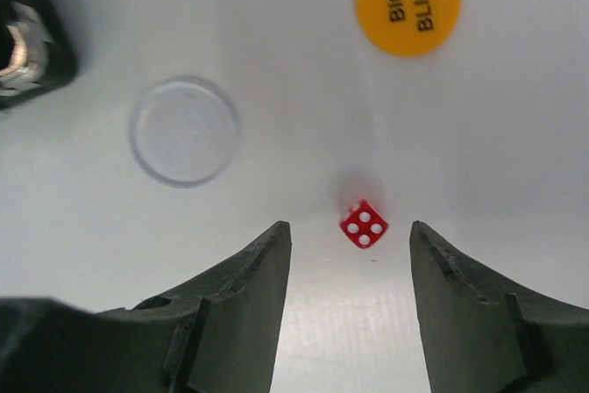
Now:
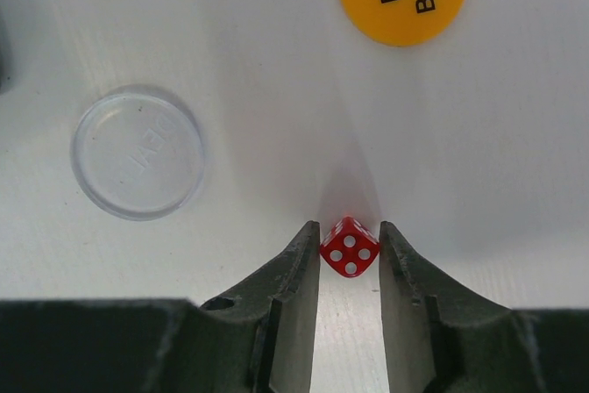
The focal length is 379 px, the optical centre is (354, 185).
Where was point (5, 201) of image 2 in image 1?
[69, 165]
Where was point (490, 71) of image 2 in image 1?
[478, 82]
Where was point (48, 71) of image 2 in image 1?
[118, 61]
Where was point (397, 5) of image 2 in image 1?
[403, 24]
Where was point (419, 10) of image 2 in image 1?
[420, 29]
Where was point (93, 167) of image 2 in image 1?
[144, 142]
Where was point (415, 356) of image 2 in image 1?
on the gripper
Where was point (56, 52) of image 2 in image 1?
[126, 46]
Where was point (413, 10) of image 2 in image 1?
[415, 29]
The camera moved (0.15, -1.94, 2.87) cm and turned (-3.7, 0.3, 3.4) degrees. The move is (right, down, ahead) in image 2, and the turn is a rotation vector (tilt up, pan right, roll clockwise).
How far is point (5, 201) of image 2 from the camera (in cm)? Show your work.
Match in image 1: (69, 165)
Lens distortion: small
With the camera's turn undone = (69, 165) rotated by (3.7, -0.3, -3.4) degrees = (63, 157)
Shift in x = 63 - 5 = 58 px
Pixels from centre = 63 - 354 = -291 px
Depth = (focal length * move right - pixels from centre * move ahead) / shift = (379 * 0.15 - (-291) * 2.87) / 58 = (56.85 - (-835.17)) / 58 = 892.02 / 58 = 15.4 cm
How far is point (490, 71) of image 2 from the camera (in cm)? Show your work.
Match in image 1: (478, 82)
Lens distortion: small
With the camera's turn undone = (478, 82) rotated by (3.7, -0.3, -3.4) degrees = (471, 48)
Shift in y = 48 - 71 = -23 px
Pixels from centre = 48 - 185 = -137 px
Depth = (focal length * move down - pixels from centre * move ahead) / shift = (379 * (-1.94) - (-137) * 2.87) / (-23) = (-735.26 - (-393.19)) / (-23) = -342.07 / (-23) = 14.9 cm
